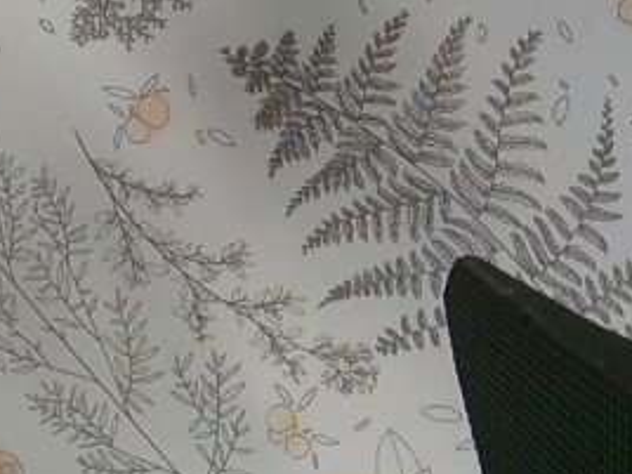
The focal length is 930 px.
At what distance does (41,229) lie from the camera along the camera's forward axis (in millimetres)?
283

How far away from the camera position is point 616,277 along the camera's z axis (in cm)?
28.7

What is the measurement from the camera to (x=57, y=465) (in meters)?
0.30

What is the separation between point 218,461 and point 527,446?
19.7 cm

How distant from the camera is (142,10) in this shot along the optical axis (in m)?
0.27

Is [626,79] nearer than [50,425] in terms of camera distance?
Yes

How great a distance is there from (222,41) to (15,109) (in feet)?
0.22

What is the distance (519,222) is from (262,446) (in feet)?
0.35

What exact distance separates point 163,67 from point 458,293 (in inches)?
5.84

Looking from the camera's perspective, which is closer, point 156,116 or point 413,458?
point 156,116

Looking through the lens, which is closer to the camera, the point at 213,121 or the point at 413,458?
the point at 213,121

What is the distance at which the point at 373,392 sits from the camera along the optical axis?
0.975 ft

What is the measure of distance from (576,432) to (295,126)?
18.0 cm

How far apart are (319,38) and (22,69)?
0.295 ft

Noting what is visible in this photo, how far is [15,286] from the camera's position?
11.33 inches

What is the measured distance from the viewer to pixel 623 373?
4.00 inches

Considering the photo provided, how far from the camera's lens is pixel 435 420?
0.983 feet

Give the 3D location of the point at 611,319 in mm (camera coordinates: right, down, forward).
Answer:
(86, 24, 291)

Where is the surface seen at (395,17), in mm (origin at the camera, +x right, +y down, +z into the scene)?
(22, -63, 267)

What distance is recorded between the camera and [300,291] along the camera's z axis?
0.29 metres

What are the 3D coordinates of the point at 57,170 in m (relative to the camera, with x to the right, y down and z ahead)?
(-0.080, -0.020, 0.278)
